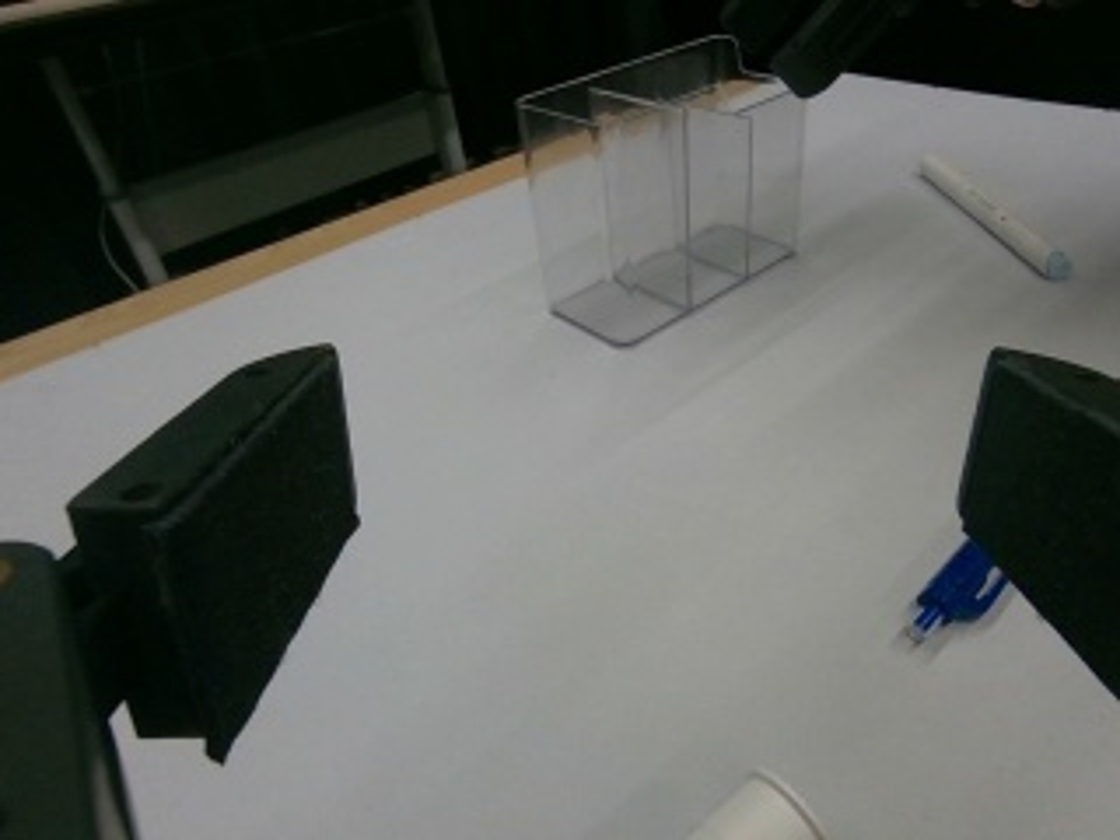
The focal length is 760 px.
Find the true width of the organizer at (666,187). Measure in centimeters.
Width-wise, the organizer at (666,187) comes in at 12.7cm.

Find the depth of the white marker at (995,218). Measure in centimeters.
In this image, the depth of the white marker at (995,218) is roughly 38.7cm.

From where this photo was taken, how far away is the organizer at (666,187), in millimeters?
The distance from the camera to the organizer at (666,187) is 317mm.

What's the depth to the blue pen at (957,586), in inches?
The camera sees the blue pen at (957,586) at a depth of 8.4in.

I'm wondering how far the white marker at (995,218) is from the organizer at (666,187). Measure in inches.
The actual distance between the organizer at (666,187) and the white marker at (995,218) is close to 7.4in.

